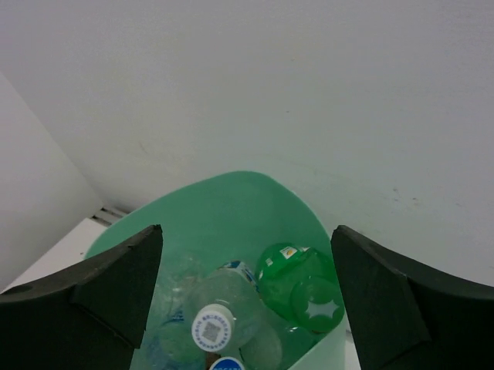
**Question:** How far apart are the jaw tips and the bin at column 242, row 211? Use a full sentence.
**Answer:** The distance separating the bin from the fingertips is 20.2 cm.

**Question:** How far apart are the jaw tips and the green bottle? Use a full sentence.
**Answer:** The distance separating the green bottle from the fingertips is 10.5 cm.

